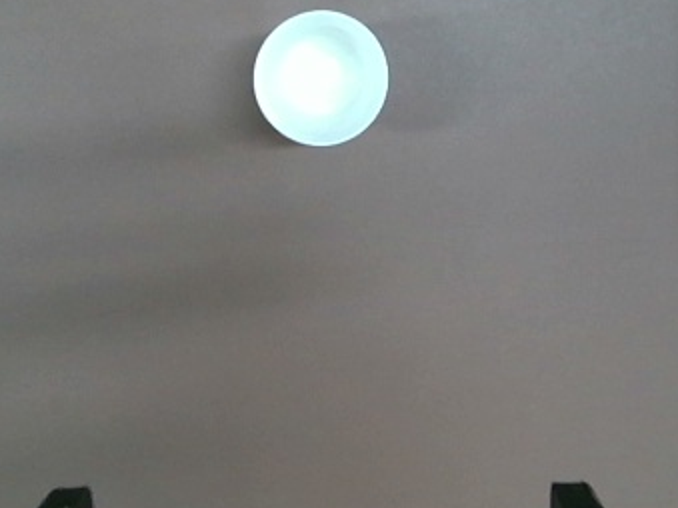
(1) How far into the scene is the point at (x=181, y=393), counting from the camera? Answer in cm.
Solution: About 57.2 centimeters
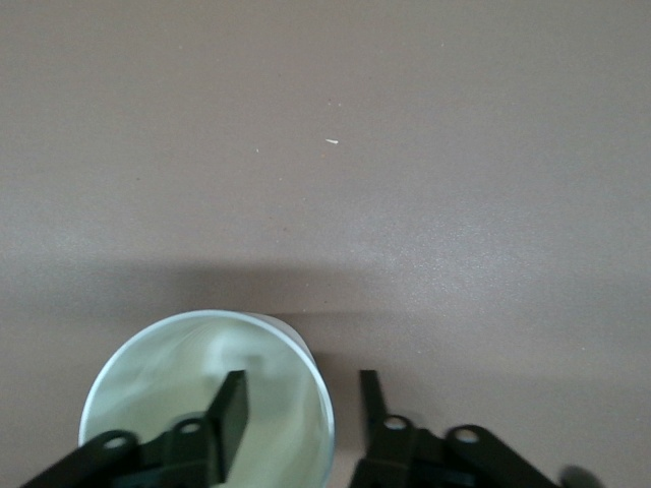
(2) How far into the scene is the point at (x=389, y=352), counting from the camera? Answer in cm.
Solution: About 19.5 centimeters
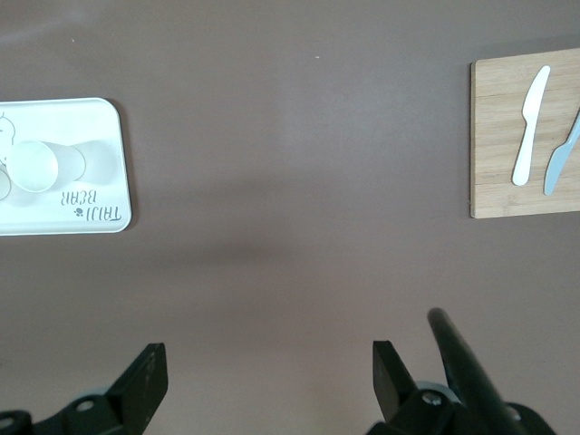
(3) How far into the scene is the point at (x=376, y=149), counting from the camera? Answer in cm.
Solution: About 55.5 centimeters
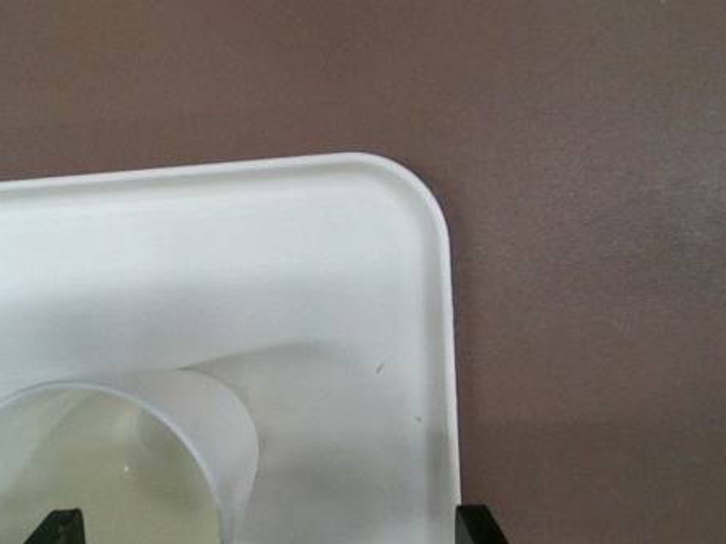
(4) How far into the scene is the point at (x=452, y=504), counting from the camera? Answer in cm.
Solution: About 22.0 centimeters
